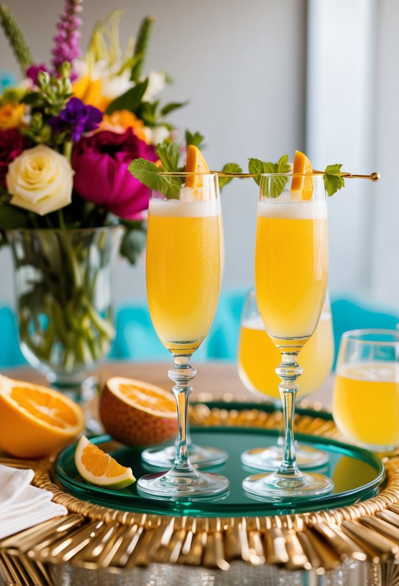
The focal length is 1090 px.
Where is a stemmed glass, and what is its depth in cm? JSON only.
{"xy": [184, 304], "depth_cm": 73.2}
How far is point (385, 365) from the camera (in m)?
0.837
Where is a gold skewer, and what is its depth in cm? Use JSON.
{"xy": [244, 176], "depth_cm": 74.0}
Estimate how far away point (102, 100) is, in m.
0.987
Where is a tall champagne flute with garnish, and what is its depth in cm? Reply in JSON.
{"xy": [289, 301], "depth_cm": 72.6}
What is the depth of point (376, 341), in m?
0.848
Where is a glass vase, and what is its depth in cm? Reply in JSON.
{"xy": [65, 300], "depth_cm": 96.8}
